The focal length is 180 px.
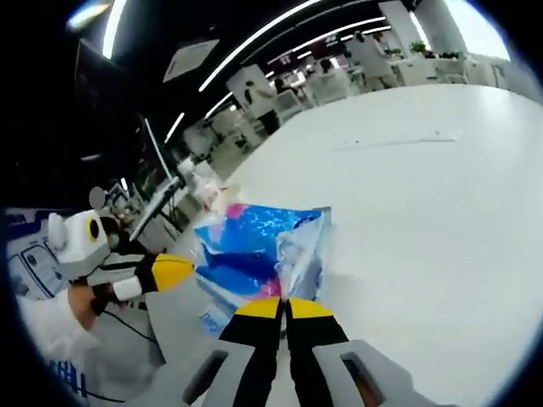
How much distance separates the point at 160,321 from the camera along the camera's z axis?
0.909 ft

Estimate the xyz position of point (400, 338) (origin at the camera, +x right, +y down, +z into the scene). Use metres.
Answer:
(0.105, 0.112, 0.101)

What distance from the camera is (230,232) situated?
18.0cm

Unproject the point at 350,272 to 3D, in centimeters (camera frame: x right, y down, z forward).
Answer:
(7.8, 6.8, 18.1)

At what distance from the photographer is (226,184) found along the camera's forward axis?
66.5 centimetres

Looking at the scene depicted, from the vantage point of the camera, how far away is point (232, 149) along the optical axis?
14.219ft

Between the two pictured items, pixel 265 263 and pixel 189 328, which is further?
pixel 189 328

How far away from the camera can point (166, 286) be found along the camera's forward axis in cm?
14.6

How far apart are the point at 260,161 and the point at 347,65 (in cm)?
297.2

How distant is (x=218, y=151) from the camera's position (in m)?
4.332

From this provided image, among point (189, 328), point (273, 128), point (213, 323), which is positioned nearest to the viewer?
point (213, 323)

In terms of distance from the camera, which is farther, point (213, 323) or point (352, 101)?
point (352, 101)

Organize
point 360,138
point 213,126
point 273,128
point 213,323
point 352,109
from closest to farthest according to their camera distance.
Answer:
point 213,323, point 360,138, point 352,109, point 273,128, point 213,126

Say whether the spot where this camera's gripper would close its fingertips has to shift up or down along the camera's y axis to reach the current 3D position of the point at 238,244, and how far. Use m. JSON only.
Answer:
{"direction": "up", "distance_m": 0.024}

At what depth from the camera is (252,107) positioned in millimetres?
2873

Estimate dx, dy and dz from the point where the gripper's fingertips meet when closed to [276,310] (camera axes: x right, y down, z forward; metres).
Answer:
(-0.014, -0.003, -0.043)

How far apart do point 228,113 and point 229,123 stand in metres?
0.290

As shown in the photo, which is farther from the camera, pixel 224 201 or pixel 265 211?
pixel 224 201

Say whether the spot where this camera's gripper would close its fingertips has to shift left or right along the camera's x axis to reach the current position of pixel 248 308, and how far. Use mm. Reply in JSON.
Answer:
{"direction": "left", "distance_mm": 29}

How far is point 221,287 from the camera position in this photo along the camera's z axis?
157mm

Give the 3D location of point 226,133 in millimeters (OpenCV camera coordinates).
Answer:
(-1479, -2111, 4369)

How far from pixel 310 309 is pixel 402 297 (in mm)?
113

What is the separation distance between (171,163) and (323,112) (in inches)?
27.69

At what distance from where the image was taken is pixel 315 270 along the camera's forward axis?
186mm

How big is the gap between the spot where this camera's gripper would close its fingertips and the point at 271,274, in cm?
2.1

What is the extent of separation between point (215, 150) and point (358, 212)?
4.754m

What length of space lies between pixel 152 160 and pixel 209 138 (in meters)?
4.431
